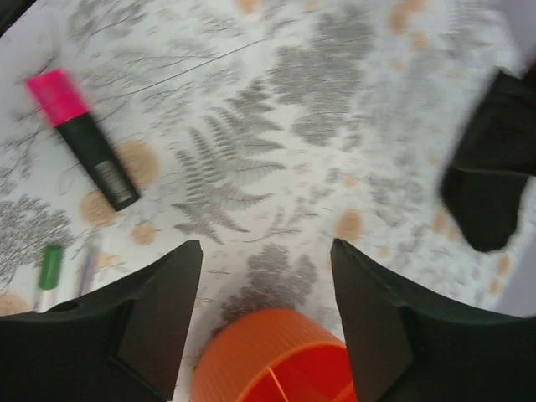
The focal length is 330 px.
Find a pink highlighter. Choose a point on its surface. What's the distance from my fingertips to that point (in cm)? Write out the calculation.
Where the fingertips would meet: pixel (265, 247), depth ≈ 14.9 cm
Pink highlighter: pixel (53, 90), depth ≈ 21.9 cm
Forward = object depth - fingertip depth = 21.9 - 14.9 = 7.0 cm
Right of the fingertips ≈ -14.3 cm
Down from the fingertips ≈ -9.6 cm
Straight-line distance = √(forward² + right² + down²) = √(7.0² + (-14.3)² + (-9.6)²) = 18.6 cm
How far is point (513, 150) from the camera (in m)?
0.20
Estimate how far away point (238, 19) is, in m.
0.29
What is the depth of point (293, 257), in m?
0.35
